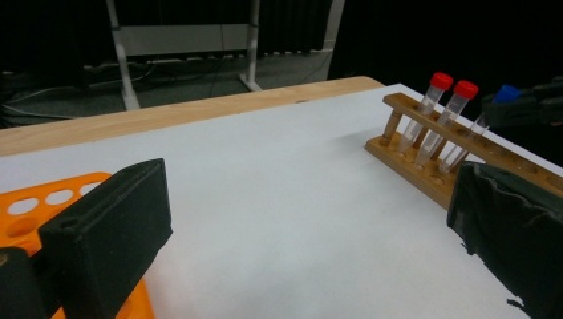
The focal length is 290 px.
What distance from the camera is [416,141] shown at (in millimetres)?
411

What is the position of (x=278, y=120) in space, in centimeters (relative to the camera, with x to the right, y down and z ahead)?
(-0.5, -6.2, 45.3)

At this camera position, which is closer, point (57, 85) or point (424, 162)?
point (424, 162)

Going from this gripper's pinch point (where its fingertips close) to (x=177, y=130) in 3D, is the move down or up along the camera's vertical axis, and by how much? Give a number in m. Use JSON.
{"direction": "up", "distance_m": 0.048}

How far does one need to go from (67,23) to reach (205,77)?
84.1 centimetres

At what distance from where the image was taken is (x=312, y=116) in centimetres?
47.8

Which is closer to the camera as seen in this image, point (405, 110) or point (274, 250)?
point (274, 250)

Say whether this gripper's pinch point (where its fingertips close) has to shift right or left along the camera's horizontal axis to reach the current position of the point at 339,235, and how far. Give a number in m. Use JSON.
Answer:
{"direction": "right", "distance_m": 0.049}

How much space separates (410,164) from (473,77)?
30.05 inches

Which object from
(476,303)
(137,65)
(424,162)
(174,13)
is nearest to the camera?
(476,303)

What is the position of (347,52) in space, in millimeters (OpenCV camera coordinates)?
(333, -547, 1462)

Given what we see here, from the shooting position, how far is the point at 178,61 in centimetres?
211.1

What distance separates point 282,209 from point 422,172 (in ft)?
0.64

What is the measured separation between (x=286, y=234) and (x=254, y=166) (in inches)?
4.17

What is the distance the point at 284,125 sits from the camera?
44.4 cm

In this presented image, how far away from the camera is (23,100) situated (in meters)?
1.49

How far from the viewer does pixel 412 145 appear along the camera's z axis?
1.367ft

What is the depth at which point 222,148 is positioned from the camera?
0.38 meters

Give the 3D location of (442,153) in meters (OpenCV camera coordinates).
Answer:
(0.243, -0.010, 0.432)

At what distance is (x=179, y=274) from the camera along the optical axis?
9.37 inches

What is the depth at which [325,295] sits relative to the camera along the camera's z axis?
240 mm

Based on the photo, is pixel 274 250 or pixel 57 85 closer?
pixel 274 250

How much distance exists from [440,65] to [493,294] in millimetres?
975

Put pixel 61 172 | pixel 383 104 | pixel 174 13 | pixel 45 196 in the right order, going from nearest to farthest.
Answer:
1. pixel 45 196
2. pixel 61 172
3. pixel 383 104
4. pixel 174 13

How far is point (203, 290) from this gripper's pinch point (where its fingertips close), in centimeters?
16.8

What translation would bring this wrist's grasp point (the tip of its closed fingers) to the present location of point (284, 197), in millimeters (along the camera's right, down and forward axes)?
(-6, 34, 211)

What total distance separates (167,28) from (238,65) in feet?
2.38
